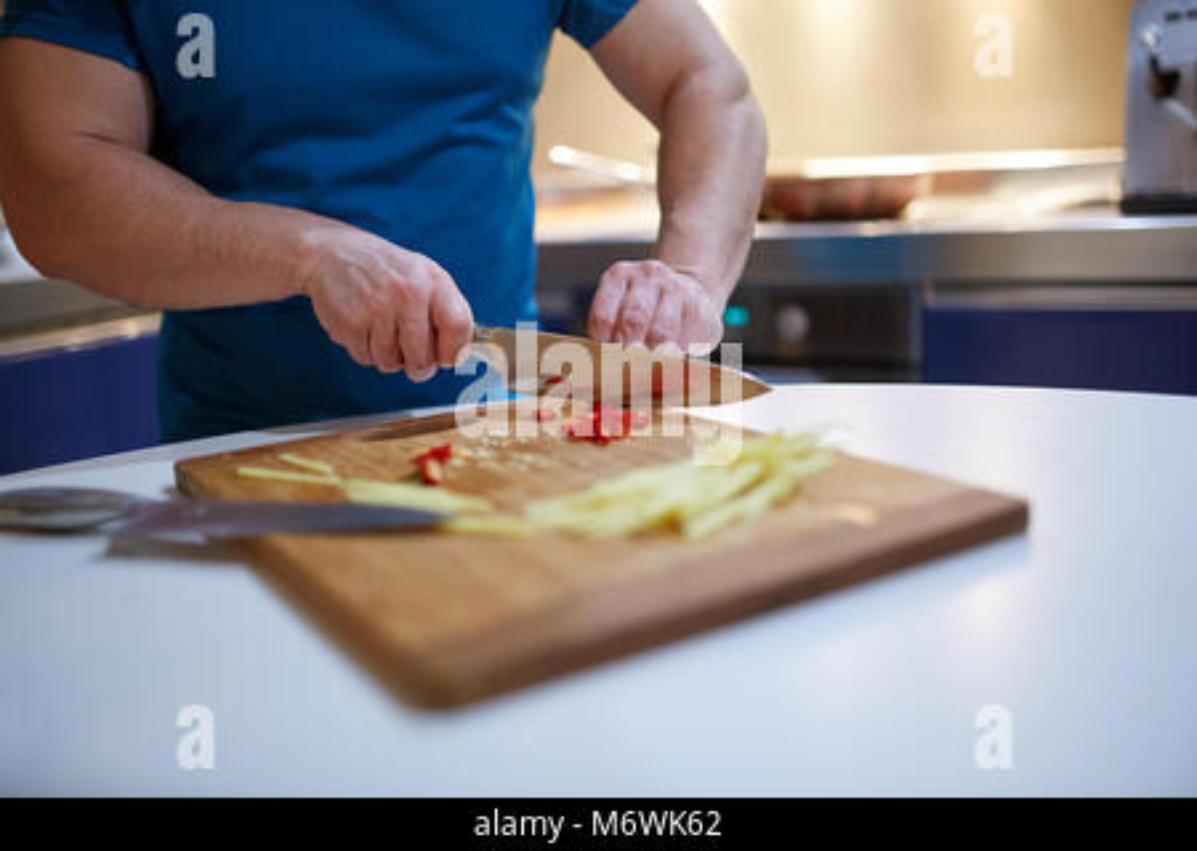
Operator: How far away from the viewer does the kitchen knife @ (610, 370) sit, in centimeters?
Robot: 111.7 centimeters
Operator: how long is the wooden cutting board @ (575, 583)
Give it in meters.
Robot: 0.373 meters
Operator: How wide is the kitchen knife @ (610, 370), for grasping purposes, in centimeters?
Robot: 3.8 centimeters
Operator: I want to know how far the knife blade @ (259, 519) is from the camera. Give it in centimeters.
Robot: 86.7 centimeters
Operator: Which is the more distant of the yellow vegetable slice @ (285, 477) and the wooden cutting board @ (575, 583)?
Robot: The yellow vegetable slice
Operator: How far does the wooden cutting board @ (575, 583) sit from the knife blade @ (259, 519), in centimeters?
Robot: 17.9 centimeters
